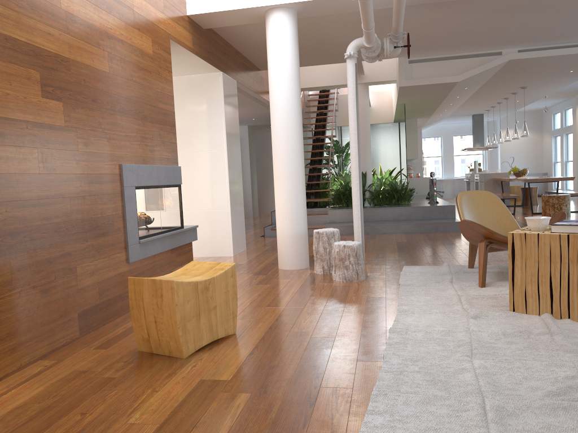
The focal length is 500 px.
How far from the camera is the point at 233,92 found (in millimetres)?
6555

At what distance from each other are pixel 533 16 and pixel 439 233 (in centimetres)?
313

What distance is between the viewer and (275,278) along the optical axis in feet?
15.5

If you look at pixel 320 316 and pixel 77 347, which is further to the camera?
pixel 320 316

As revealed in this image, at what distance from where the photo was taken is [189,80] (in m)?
6.19

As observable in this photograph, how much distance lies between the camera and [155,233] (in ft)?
13.7

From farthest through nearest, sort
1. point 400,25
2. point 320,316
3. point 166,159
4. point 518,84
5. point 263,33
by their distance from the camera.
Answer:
point 518,84
point 263,33
point 400,25
point 166,159
point 320,316

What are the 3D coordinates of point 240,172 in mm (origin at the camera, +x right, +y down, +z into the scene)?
(-649, -596, 6728)

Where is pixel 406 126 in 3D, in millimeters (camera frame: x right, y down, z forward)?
(2918, -2233, 12413)

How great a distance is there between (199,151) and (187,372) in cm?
415

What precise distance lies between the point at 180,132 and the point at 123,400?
4.54 metres

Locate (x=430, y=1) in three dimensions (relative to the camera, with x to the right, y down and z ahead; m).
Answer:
(1.41, -2.15, 5.00)

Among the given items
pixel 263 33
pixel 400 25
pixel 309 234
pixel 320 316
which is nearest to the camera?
pixel 320 316

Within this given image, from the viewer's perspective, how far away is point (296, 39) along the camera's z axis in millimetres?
5025

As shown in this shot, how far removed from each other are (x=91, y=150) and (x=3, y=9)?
98cm

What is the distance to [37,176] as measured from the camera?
279 cm

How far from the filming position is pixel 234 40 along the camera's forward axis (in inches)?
248

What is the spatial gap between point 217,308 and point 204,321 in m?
0.13

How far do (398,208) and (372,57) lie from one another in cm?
363

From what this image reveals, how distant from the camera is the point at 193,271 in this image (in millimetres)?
3027

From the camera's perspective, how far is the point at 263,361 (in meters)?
2.56

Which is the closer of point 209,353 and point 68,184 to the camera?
point 209,353
